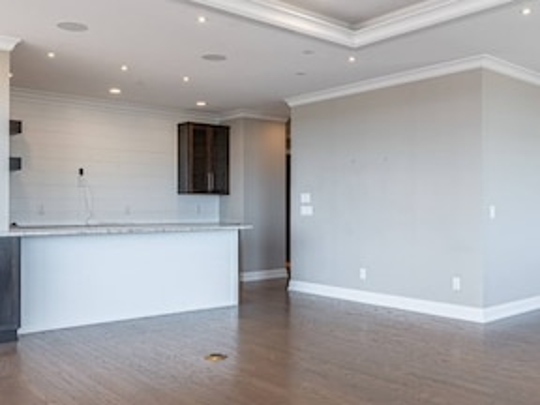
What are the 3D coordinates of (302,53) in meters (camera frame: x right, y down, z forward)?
(0.32, -1.44, 5.54)

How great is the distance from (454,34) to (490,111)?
4.09 ft

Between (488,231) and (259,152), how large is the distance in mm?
4416

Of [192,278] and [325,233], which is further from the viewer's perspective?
[325,233]

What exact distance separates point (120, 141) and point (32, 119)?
4.21ft

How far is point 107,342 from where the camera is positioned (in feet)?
16.2

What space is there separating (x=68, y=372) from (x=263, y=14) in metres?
3.03

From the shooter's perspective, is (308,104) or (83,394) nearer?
(83,394)

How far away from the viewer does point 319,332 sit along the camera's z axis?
5.31 meters

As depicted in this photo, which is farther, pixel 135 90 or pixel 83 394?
pixel 135 90

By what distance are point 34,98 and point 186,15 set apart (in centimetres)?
414

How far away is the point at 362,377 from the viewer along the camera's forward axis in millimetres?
3941

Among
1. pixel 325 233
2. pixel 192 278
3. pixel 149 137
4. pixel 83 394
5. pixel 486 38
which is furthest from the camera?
pixel 149 137

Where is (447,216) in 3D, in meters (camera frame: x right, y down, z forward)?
(1.91, 0.15, 6.11)

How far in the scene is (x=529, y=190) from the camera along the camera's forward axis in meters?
6.40

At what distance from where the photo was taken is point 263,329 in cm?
547

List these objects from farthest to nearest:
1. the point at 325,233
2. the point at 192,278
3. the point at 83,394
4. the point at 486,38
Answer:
the point at 325,233 > the point at 192,278 > the point at 486,38 > the point at 83,394

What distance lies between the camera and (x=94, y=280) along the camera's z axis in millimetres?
5666

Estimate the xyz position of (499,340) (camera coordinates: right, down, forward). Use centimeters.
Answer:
(203, 122, 500)

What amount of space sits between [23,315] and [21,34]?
2.50 meters

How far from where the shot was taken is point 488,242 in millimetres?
5830

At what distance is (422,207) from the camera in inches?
250

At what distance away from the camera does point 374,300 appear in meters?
6.83
